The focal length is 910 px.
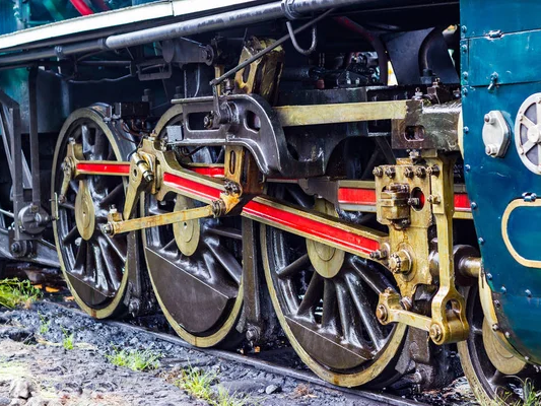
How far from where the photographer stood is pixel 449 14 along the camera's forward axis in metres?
4.33

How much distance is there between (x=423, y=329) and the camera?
3.47 meters

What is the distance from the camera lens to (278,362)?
502 cm

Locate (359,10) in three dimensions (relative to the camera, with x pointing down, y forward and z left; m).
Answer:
(-0.86, 4.05, -0.40)

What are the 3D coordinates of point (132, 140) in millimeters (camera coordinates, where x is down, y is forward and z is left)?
(-396, 5784, 875)

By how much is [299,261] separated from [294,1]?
4.75ft

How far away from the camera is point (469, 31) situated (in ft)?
9.88

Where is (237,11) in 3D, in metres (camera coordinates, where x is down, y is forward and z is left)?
(-0.86, 4.09, 0.15)

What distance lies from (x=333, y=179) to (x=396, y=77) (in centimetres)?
78

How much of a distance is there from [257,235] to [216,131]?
62 centimetres

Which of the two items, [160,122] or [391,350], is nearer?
[391,350]

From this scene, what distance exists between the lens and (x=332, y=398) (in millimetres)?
4280

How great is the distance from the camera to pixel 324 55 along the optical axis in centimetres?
502

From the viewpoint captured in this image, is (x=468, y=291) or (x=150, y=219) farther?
(x=150, y=219)

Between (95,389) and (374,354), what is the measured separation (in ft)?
4.36

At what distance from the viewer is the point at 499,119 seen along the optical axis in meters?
2.90

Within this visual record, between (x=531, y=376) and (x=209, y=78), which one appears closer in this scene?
(x=531, y=376)

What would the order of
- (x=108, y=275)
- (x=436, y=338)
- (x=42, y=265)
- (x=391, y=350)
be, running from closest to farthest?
(x=436, y=338)
(x=391, y=350)
(x=108, y=275)
(x=42, y=265)

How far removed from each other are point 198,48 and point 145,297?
1.76 meters

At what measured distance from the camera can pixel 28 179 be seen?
6595 millimetres

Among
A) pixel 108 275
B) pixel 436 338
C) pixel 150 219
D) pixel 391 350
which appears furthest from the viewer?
pixel 108 275

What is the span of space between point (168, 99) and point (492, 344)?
2.79m

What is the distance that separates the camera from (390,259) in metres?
3.65
